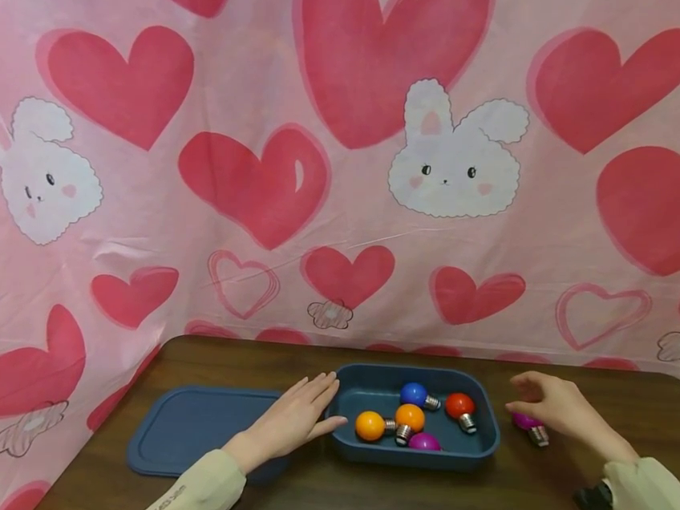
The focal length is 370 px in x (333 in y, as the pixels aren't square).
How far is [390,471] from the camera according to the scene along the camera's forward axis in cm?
52.5

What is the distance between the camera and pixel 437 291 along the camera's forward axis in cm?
63.7

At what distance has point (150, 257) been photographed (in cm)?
58.2

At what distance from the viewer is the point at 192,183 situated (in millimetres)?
578

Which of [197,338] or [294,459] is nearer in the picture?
[294,459]

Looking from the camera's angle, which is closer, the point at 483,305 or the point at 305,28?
the point at 305,28

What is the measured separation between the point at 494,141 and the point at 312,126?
0.808ft

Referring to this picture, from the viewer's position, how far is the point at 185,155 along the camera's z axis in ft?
1.800

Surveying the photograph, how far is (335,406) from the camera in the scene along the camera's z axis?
61.7 cm

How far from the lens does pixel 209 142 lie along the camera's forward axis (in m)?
0.542

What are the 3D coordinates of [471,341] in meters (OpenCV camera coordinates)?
(0.248, 0.182, 0.710)

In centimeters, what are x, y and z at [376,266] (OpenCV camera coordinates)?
(6.0, 2.1, 63.2)

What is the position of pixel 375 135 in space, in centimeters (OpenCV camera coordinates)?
(4.8, -18.2, 51.2)

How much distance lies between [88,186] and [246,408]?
0.454 metres

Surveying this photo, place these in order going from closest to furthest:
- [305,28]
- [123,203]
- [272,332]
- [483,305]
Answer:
[305,28]
[123,203]
[483,305]
[272,332]

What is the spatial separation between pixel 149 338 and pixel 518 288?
0.649 metres

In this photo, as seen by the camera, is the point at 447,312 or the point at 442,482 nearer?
the point at 442,482

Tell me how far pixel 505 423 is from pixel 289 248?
47.1 centimetres

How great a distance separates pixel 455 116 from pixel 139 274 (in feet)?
1.789

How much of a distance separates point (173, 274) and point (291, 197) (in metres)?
0.270

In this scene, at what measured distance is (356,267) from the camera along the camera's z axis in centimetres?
63.1

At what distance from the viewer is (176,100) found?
46.8 cm

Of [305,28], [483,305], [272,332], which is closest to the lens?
[305,28]
